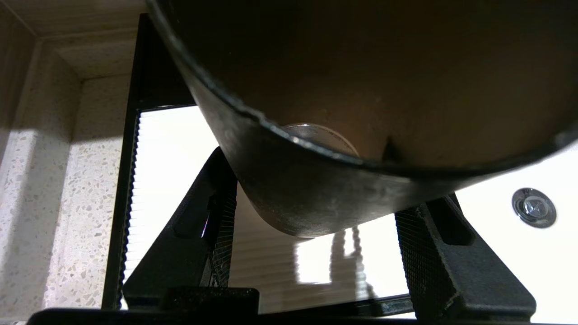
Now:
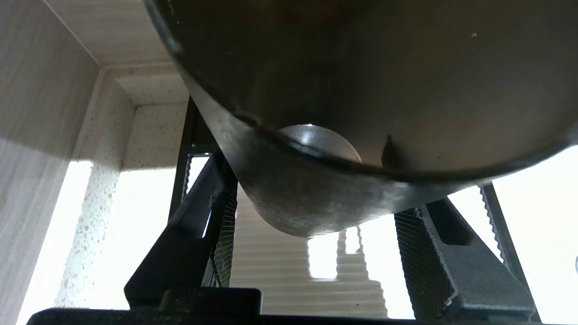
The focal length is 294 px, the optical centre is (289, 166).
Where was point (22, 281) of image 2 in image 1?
out of view
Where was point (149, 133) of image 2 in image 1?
[99, 105]
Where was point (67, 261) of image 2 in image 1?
[17, 228]
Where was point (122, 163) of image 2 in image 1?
[71, 135]
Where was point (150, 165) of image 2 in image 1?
[101, 136]
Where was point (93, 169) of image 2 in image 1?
[38, 139]
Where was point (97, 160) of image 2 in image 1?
[42, 130]
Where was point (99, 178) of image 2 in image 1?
[46, 149]
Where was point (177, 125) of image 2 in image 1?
[127, 96]
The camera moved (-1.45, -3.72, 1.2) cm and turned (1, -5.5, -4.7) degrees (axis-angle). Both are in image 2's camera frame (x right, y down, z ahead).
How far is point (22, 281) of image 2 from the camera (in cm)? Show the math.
Match in image 1: out of view, so can't triangulate
Depth by eye ~ 20.0 cm
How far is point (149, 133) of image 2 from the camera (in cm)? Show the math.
Match in image 1: (99, 105)
Lens distortion: small
With the camera's turn undone = (99, 105) rotated by (-1, 5.5, 4.7) degrees = (142, 100)
Parallax in y = 100 - 133 = -33 px
Pixels from centre = 100 - 166 = -66 px
Depth = (focal length * move down - pixels from centre * move ahead) / parallax = (294 * (-3.72) - (-66) * 1.2) / (-33) = (-1093.68 - (-79.2)) / (-33) = -1014.48 / (-33) = 30.7 cm
